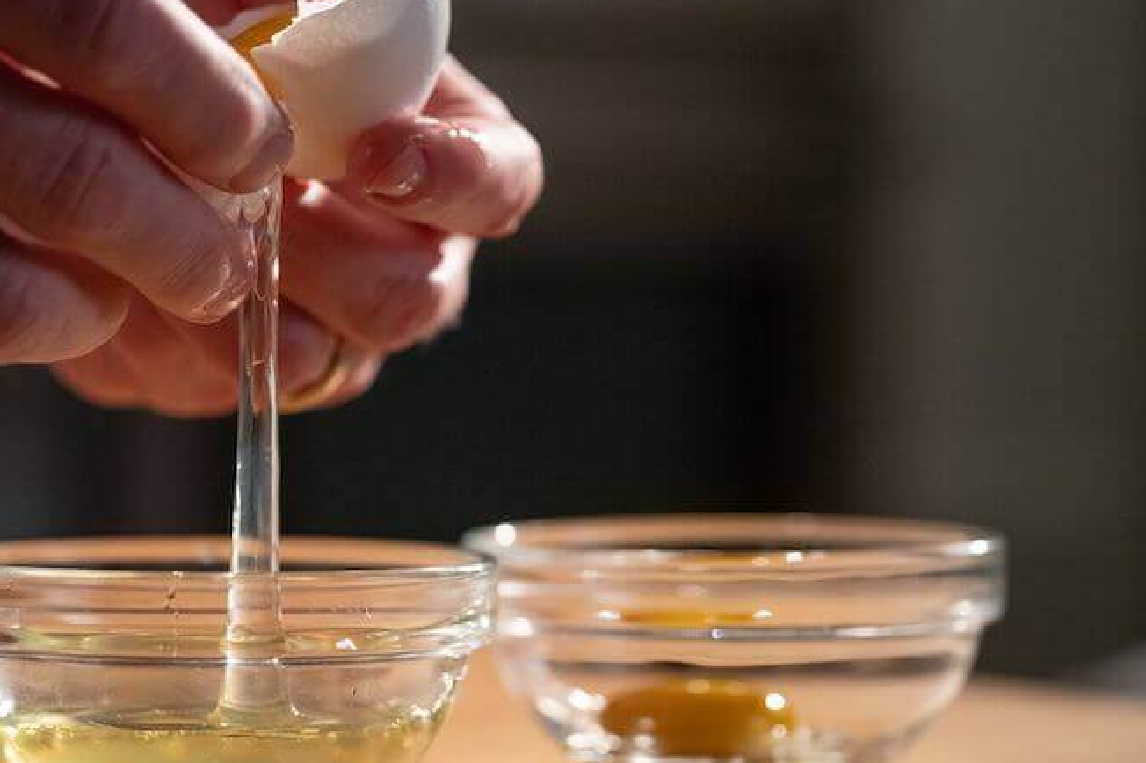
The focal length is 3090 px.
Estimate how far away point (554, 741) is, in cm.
63.8
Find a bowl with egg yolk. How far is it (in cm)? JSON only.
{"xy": [740, 640], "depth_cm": 61.1}
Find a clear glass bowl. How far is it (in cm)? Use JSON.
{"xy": [171, 686], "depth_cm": 53.4}
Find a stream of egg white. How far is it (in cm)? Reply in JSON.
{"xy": [253, 493], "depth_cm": 55.3}
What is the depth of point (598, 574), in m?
0.618
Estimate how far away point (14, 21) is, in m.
0.488
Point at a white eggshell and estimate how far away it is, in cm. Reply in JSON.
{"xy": [352, 62], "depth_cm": 54.7}
